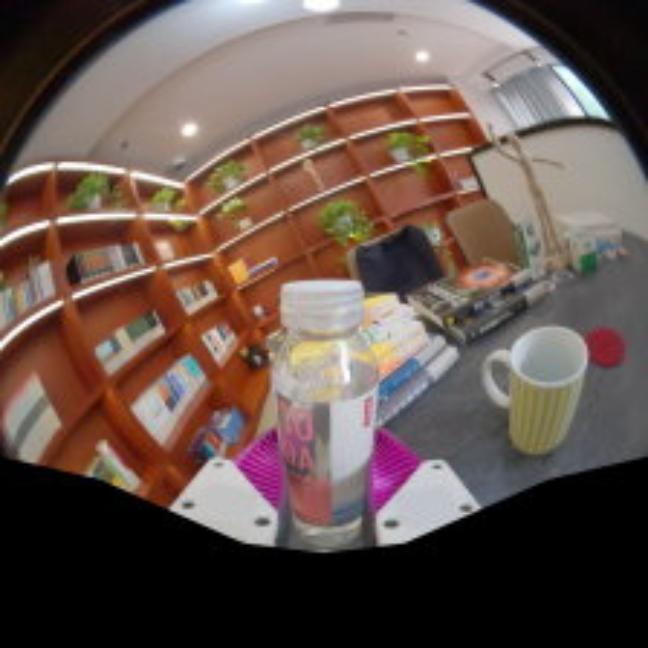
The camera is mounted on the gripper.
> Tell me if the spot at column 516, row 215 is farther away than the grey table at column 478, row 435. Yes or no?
Yes.
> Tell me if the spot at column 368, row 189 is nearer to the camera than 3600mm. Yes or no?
Yes.
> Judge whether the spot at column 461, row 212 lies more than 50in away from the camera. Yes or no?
No.
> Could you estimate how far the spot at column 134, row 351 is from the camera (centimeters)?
115.2cm.
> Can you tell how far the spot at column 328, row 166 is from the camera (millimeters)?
2110mm.
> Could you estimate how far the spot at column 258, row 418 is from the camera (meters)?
1.977m.
